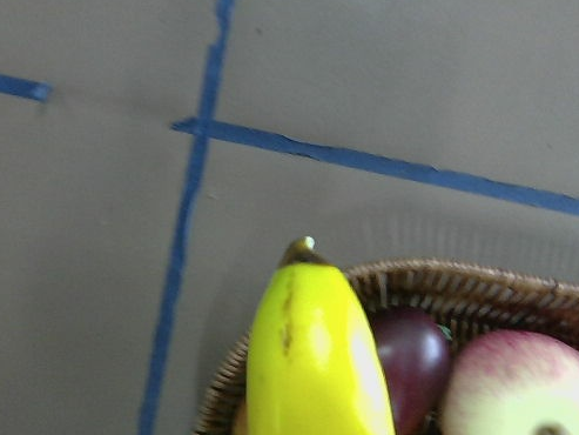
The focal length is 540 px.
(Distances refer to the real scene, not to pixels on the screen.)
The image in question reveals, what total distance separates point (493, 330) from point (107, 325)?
0.718ft

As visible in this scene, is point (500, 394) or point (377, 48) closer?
point (500, 394)

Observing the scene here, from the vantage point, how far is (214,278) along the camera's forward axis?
31.4cm

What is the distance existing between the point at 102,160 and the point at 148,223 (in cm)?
4.5

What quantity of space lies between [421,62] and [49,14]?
0.21m

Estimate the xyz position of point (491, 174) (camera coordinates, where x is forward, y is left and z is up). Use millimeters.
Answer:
(313, -115, 24)

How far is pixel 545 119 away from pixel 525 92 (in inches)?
0.75

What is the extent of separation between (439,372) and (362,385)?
0.464 ft

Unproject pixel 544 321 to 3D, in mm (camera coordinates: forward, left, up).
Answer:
(293, -136, -56)

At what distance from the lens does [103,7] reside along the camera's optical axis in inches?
11.95

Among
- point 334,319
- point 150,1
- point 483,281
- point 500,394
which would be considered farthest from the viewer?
point 150,1

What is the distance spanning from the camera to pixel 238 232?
1.024 feet

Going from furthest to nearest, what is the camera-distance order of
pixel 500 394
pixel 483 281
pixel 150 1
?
pixel 150 1 → pixel 483 281 → pixel 500 394

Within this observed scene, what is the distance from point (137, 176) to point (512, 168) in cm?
21.4

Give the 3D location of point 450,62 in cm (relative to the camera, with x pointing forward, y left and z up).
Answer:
(30.9, -9.0, 8.7)

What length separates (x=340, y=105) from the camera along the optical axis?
1.013 feet

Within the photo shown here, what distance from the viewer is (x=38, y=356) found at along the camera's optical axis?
1.034ft

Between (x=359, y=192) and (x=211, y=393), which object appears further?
(x=359, y=192)

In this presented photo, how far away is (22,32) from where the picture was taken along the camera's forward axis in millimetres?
304

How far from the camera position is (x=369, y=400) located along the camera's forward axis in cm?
13.2

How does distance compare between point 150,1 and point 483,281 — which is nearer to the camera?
point 483,281

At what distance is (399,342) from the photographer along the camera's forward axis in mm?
257

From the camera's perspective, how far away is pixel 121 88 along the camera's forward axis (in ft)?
1.01
